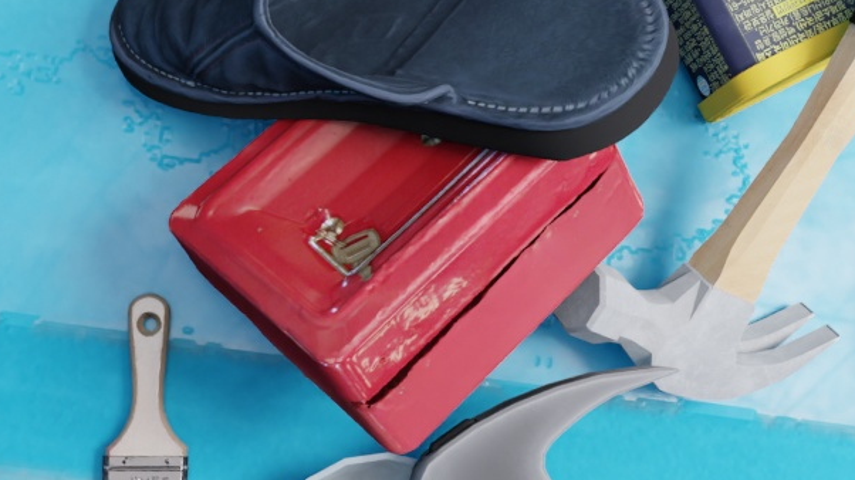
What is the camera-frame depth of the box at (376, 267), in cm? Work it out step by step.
Edges: (345, 414), (612, 147)
True size parallel to the image plane ≈ 15.9 cm
Size in the image = sqrt((612 - 345)^2 + (414 - 147)^2) = 378 px
Focal length ≈ 1300 px
Depth = focal length * true size / size in the image = 1300 * 15.9 / 378 = 54.7 cm
